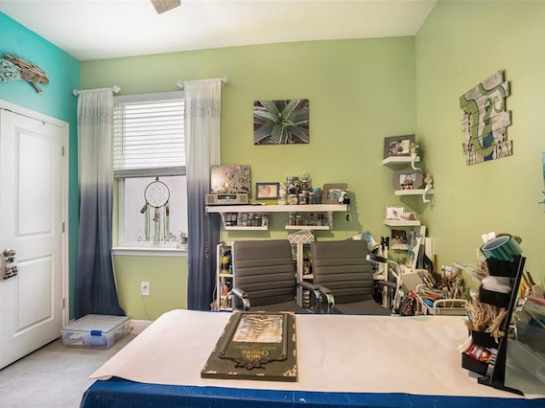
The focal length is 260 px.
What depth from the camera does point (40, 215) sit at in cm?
253

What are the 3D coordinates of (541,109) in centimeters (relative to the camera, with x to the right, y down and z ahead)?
(126, -44, 124)

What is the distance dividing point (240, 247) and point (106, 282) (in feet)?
5.35

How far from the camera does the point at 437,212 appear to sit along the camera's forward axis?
2.22 m

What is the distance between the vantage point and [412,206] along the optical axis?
2.59m

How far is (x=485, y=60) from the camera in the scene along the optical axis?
5.28 ft

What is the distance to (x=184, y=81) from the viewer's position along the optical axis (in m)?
2.73

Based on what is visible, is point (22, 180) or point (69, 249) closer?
point (22, 180)

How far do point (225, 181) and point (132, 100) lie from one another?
138cm

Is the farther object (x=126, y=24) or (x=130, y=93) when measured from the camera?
(x=130, y=93)

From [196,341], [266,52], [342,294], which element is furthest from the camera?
[266,52]

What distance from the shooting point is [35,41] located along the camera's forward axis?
250 cm

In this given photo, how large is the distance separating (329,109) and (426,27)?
1.05 metres

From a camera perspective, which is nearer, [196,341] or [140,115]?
[196,341]

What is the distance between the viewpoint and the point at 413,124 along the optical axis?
260cm

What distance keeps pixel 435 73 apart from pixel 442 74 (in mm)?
139

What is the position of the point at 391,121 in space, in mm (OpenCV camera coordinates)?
(1178, -818, 2610)

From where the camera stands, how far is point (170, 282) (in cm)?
282

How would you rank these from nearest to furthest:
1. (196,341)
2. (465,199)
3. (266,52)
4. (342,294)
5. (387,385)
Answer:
(387,385) < (196,341) < (465,199) < (342,294) < (266,52)

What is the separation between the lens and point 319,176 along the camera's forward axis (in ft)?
8.77

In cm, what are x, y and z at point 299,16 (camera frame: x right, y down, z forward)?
(24, -163, 230)

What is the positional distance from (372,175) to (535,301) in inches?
70.1

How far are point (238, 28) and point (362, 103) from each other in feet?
4.53
